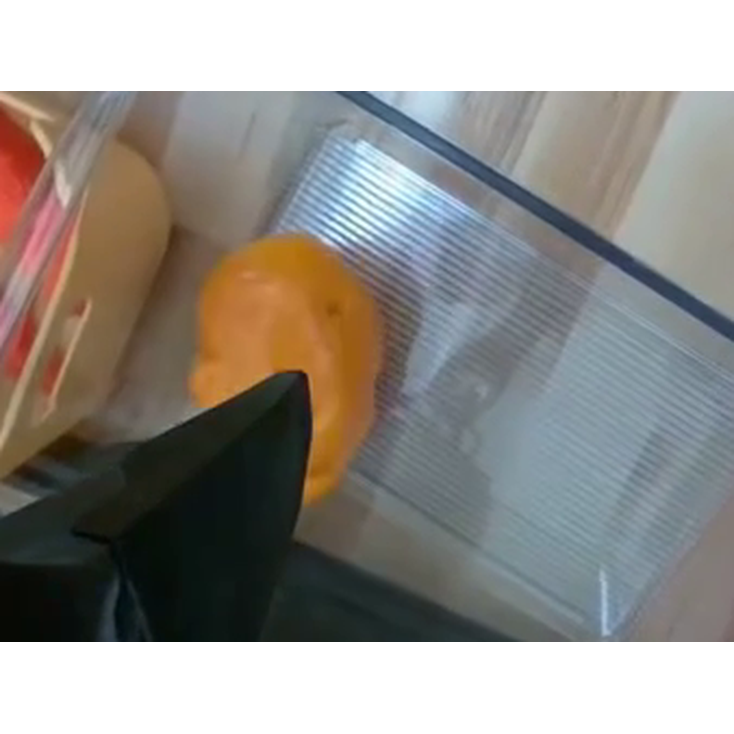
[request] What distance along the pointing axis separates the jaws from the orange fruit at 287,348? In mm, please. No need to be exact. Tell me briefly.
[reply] About 104 millimetres along the axis.
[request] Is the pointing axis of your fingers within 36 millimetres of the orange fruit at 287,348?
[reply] No
